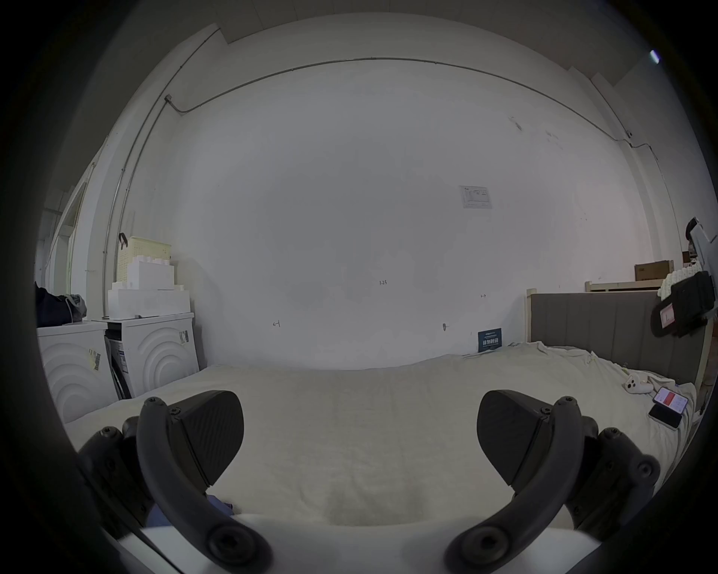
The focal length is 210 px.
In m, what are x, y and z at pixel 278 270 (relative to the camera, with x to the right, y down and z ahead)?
(-0.484, -0.100, 1.204)

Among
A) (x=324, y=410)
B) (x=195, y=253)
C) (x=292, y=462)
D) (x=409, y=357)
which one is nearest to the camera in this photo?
(x=292, y=462)

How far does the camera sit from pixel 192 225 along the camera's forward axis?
4.103 feet

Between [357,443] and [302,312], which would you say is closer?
[357,443]

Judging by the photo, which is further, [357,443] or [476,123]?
[476,123]

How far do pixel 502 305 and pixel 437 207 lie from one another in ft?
2.417

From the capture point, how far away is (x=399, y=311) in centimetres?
116.7

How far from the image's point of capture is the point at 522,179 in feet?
3.808

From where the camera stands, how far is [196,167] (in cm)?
126.6

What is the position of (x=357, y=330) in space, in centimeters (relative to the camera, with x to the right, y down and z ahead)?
(-1.1, 23.9, 117.1)

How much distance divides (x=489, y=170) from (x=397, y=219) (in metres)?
0.826

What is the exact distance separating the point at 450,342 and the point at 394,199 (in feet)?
2.999

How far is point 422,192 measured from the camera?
1.185 metres

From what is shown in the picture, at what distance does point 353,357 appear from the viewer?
1164mm

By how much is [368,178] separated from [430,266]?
0.657m

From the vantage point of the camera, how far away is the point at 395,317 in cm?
116.6

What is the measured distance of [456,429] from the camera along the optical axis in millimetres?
460

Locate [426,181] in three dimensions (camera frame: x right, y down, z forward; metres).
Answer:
(0.419, -0.671, 1.186)

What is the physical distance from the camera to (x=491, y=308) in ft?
3.756

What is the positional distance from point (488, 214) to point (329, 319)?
3.963 ft

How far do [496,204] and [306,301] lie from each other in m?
1.387

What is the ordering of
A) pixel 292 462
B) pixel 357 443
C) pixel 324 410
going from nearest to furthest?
pixel 292 462 → pixel 357 443 → pixel 324 410

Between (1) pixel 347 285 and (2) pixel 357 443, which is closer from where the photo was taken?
(2) pixel 357 443
